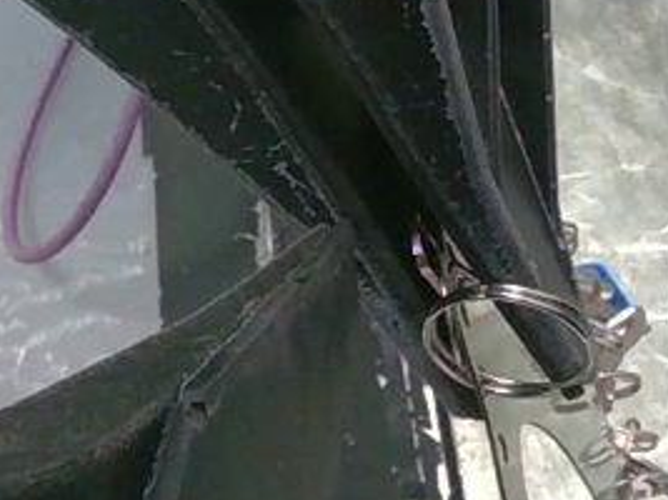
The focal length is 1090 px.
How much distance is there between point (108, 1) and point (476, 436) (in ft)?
1.039

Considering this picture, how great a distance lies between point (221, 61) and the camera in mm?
145

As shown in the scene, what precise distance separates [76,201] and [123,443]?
495mm

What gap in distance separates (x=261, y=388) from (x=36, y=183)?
0.500m

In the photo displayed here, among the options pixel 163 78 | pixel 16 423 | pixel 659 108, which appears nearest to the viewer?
pixel 16 423

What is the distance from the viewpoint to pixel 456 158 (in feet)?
0.485

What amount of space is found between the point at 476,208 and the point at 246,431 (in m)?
0.063

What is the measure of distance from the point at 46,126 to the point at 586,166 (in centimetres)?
29.2

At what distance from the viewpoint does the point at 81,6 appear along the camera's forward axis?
0.139 meters

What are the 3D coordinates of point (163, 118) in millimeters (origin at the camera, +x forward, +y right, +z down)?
(561, -81, -66)

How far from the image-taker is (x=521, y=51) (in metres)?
0.180

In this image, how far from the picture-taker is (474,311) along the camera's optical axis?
0.161 meters

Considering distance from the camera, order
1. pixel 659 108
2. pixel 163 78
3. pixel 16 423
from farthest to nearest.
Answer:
pixel 659 108, pixel 163 78, pixel 16 423

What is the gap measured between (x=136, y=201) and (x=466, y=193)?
413 mm

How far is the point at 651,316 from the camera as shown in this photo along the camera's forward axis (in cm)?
41.1

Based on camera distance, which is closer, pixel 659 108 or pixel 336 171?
pixel 336 171

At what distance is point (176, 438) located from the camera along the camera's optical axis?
0.086 meters

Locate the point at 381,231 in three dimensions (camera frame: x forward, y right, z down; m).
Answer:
(0.157, 0.007, -0.003)

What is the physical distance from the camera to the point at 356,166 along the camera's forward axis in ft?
0.505

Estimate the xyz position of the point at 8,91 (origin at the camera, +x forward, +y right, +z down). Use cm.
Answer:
(62.0, -17.0, -8.7)

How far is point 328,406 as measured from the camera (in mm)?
133

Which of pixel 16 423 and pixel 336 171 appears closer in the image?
pixel 16 423
